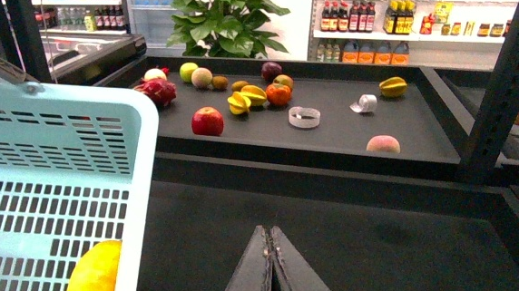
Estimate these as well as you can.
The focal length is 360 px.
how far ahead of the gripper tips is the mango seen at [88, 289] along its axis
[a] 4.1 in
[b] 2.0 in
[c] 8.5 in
[c]
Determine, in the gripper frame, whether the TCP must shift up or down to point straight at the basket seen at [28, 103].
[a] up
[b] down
[b]
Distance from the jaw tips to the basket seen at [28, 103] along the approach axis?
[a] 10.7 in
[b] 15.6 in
[a]
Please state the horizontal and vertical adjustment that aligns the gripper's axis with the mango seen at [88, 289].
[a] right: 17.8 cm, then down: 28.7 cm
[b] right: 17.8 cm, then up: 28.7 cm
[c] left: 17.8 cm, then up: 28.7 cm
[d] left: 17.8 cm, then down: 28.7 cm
[d]
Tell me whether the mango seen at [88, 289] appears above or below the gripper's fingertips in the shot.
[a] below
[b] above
[a]
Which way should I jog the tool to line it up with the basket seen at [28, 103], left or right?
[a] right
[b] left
[b]
